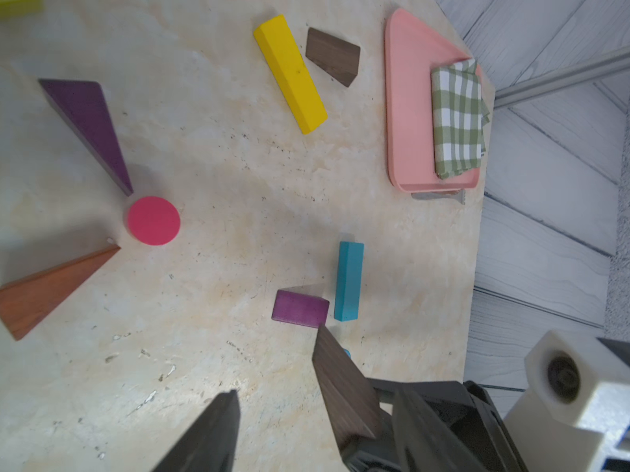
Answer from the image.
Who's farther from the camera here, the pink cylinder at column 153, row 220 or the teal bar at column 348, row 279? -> The farther one is the teal bar.
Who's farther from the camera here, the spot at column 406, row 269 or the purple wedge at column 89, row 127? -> The farther one is the spot at column 406, row 269.
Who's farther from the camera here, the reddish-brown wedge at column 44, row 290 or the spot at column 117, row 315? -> The farther one is the spot at column 117, row 315.
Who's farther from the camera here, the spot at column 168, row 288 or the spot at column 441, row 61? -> The farther one is the spot at column 441, row 61.
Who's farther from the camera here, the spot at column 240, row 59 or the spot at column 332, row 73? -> The farther one is the spot at column 332, row 73.
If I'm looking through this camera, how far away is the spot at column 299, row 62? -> About 25.7 centimeters from the camera.
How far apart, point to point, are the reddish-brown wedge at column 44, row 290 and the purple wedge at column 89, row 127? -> My estimate is 8.8 centimeters.
